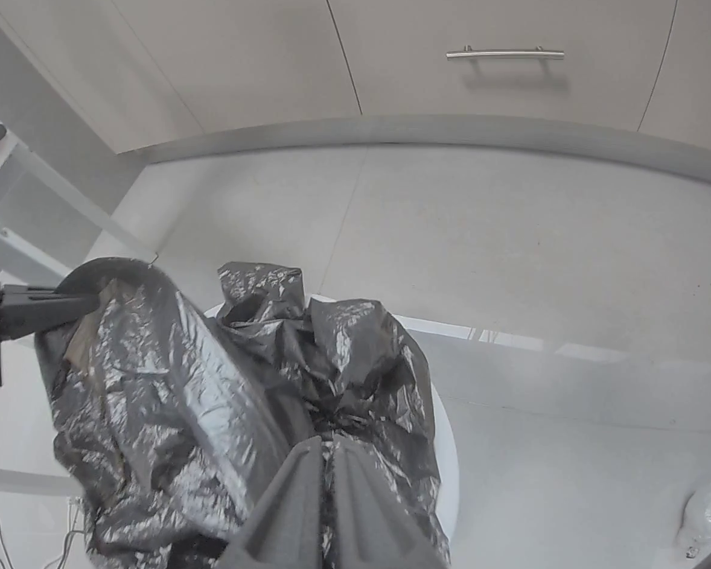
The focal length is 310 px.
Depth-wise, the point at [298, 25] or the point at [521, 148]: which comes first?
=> The point at [298, 25] sits closer.
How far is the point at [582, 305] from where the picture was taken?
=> It's 38.9 cm away.
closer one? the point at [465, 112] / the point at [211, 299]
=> The point at [465, 112].
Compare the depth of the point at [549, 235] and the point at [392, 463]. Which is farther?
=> That's the point at [549, 235].
